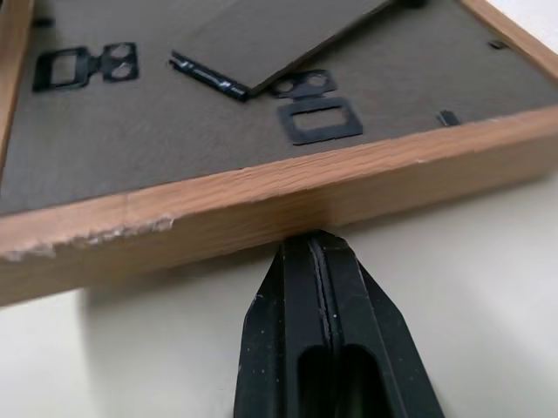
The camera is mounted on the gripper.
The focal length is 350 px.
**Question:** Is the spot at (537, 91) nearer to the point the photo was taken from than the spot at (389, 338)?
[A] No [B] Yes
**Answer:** [A]

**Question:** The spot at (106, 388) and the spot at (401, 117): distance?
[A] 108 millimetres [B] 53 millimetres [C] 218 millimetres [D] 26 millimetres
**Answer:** [A]

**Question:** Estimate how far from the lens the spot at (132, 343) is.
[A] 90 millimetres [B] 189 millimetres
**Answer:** [A]

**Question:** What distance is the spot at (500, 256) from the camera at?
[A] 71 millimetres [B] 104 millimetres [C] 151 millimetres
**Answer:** [B]

